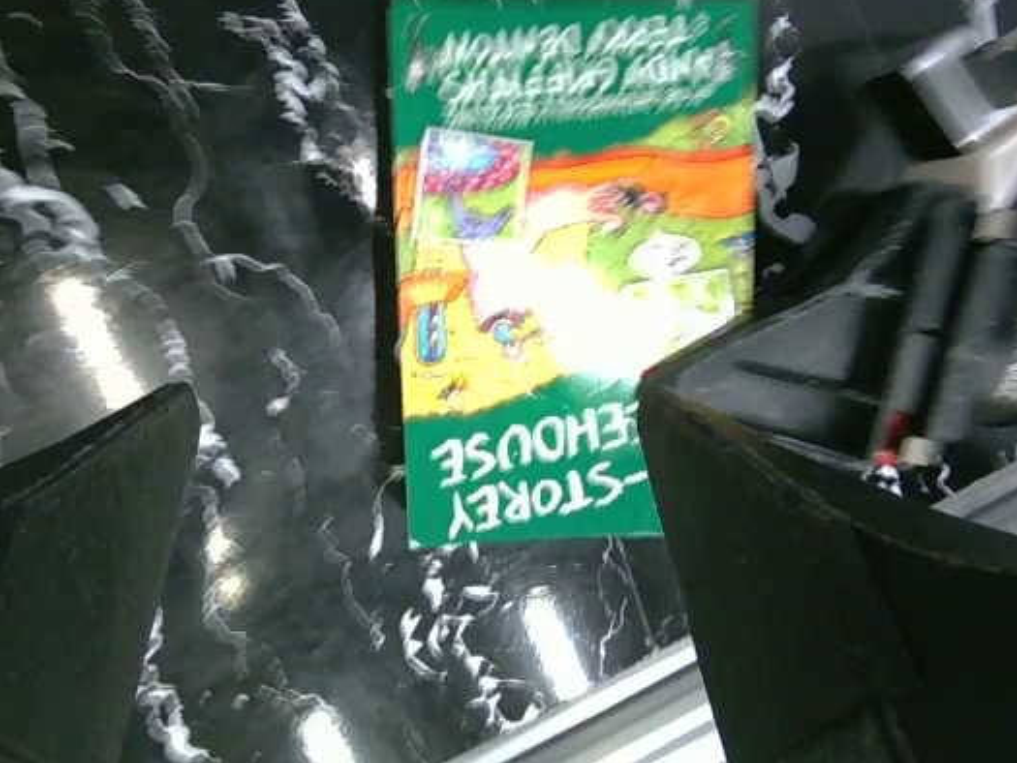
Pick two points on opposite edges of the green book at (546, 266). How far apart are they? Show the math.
True size ≈ 13.4 cm
Opposite edges: (397, 271), (749, 260)
Size in the image = sqrt((749 - 397)^2 + (271 - 260)^2) = 352 px
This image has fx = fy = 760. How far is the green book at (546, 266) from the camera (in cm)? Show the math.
Depth = focal length * true size / size in the image = 760 * 13.4 / 352 = 28.9 cm
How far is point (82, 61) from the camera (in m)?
0.253
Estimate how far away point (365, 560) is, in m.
0.318
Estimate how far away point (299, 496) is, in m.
0.305
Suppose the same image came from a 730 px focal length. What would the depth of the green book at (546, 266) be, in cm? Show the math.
Depth = focal length * true size / size in the image = 730 * 13.4 / 352 = 27.8 cm
